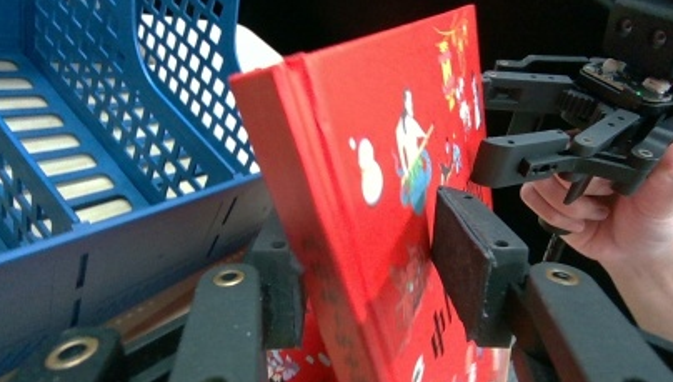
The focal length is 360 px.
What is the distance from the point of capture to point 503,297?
0.225 ft

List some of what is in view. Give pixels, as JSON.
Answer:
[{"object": "red cover", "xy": [387, 144]}]

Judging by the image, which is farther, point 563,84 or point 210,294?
point 563,84

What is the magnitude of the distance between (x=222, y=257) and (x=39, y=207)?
0.13m

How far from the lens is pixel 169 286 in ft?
0.76

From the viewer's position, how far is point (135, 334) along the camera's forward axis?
0.671 feet

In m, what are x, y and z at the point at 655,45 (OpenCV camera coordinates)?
(0.161, -0.073, 0.180)

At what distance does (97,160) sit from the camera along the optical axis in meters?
0.27

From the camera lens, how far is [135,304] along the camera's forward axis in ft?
0.71

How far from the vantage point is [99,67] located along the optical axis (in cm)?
26.0

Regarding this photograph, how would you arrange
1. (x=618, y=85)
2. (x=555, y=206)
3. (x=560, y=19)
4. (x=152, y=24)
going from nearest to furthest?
(x=618, y=85) < (x=555, y=206) < (x=152, y=24) < (x=560, y=19)

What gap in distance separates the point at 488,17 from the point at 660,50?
3.262 feet

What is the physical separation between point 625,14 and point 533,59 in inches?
1.84

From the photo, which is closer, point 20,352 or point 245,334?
point 245,334

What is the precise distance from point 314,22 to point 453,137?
4.412ft

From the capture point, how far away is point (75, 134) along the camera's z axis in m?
0.28

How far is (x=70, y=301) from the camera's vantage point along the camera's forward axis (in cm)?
16.3

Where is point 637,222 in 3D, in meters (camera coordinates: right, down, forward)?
(0.190, 0.020, 0.224)
